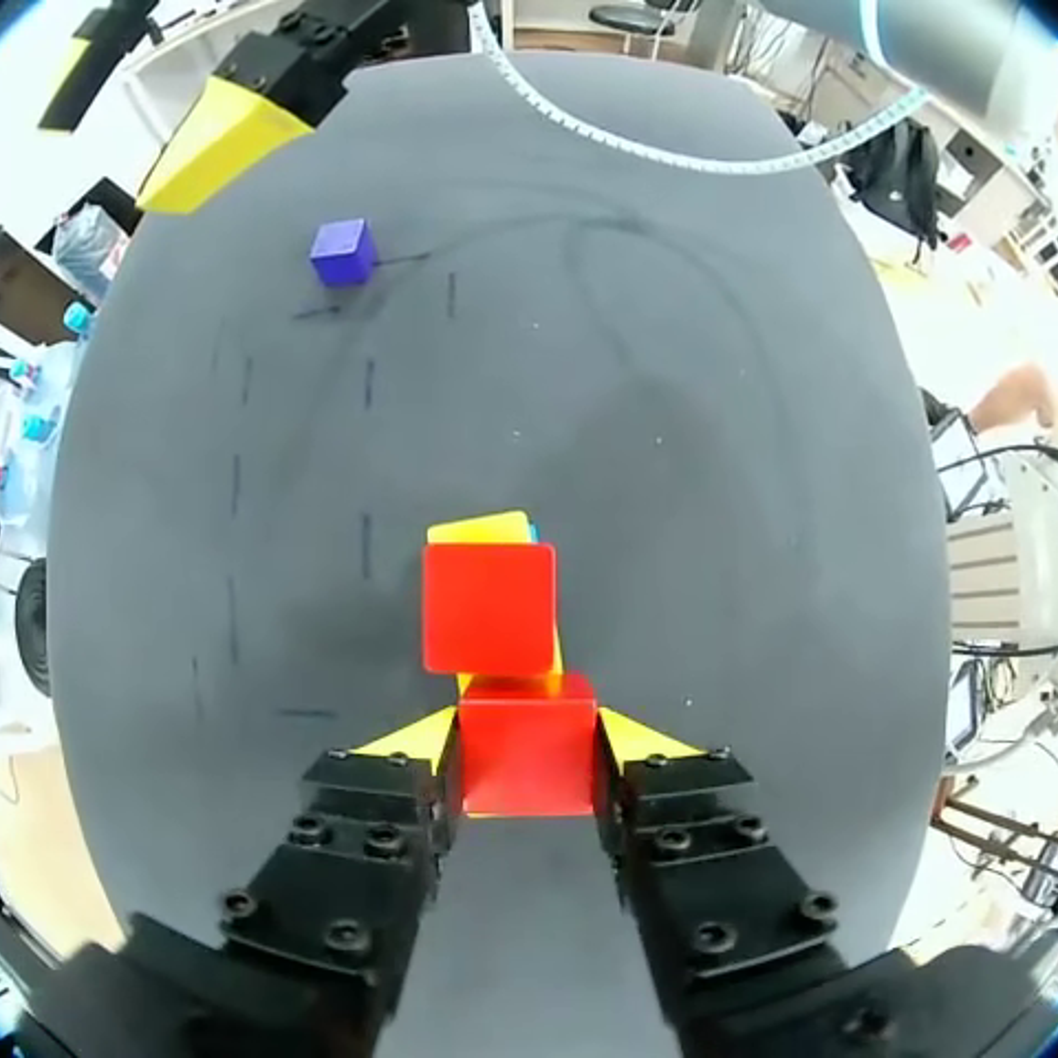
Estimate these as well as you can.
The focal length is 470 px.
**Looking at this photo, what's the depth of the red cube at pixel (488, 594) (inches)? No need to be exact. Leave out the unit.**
4

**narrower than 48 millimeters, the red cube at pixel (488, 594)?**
yes

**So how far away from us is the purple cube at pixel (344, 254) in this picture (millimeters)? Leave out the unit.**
219

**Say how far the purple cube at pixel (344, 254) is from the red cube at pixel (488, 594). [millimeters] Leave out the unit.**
233

